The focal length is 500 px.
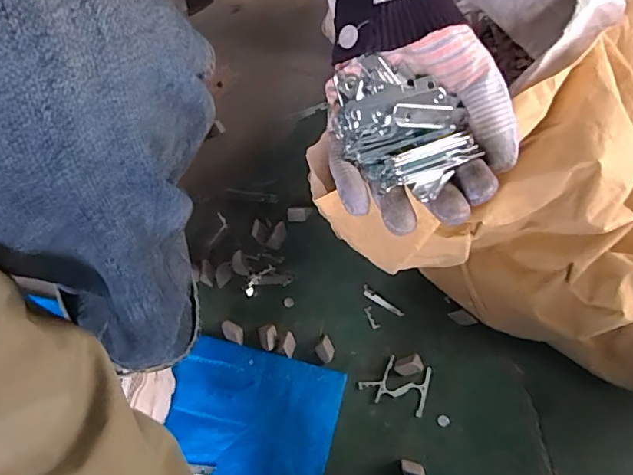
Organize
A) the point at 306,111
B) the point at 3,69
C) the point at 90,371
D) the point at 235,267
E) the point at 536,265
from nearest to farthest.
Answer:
the point at 3,69
the point at 90,371
the point at 536,265
the point at 235,267
the point at 306,111

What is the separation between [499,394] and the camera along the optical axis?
533 mm

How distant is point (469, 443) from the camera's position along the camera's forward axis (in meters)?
0.51

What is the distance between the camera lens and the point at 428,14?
0.869 feet

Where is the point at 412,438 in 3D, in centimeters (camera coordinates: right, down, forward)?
(9.7, 20.7, 51.2)

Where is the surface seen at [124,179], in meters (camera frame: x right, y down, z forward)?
(-0.068, -0.020, 0.173)

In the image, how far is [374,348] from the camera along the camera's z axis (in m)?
0.55

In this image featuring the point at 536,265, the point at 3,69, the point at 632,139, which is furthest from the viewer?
the point at 536,265

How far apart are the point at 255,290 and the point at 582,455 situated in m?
0.38

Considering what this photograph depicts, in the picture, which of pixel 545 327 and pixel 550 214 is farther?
pixel 545 327

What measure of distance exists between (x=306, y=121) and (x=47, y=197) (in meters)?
0.55

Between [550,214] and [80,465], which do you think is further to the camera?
[550,214]

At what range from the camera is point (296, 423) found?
504 mm

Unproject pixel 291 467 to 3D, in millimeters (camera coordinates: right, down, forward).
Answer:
(-25, 228, 485)

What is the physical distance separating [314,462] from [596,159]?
367mm

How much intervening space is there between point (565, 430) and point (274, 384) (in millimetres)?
303

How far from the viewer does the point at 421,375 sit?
1.755ft

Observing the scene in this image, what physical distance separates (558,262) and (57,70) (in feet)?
1.53

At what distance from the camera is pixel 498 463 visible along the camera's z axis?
50.3cm

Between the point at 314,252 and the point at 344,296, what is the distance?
6.3cm

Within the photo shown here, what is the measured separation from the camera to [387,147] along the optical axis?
273 mm

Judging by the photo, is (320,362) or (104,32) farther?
(320,362)

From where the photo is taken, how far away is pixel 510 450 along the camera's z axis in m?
0.51
